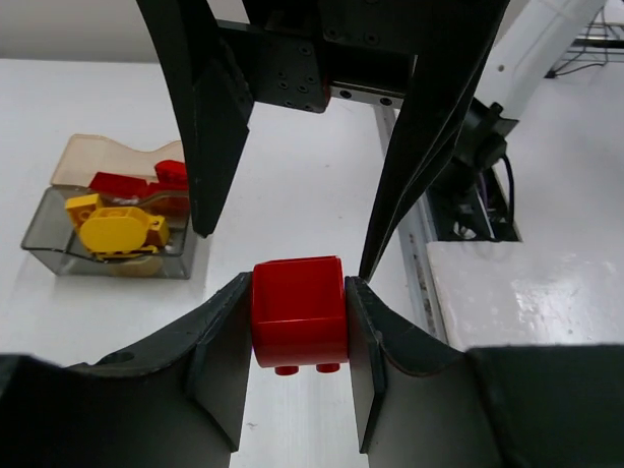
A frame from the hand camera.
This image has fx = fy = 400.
Question: Is the distance from the camera to the spot at pixel (308, 143) smaller than the distance from the camera to the spot at pixel (88, 330)?
Options: Yes | No
Answer: No

Question: what is distance of the spot at pixel (599, 457) to the camera
Options: 0.01 m | 0.03 m
Answer: 0.03 m

Question: Which has more distance from the camera: the spot at pixel (277, 104) or the spot at pixel (124, 343)?
Options: the spot at pixel (124, 343) | the spot at pixel (277, 104)
Answer: the spot at pixel (124, 343)

Question: For this image, determine the depth of the spot at pixel (121, 128).
Options: 0.58 m | 0.33 m
Answer: 0.58 m

Question: What's the range from the camera to the spot at pixel (84, 330)?
Options: 0.12 m | 0.42 m | 0.77 m | 0.22 m
Answer: 0.42 m

Question: For the log: distance between the spot at pixel (599, 457) and the spot at pixel (121, 128)?
Options: 0.92 m | 0.65 m
Answer: 0.65 m

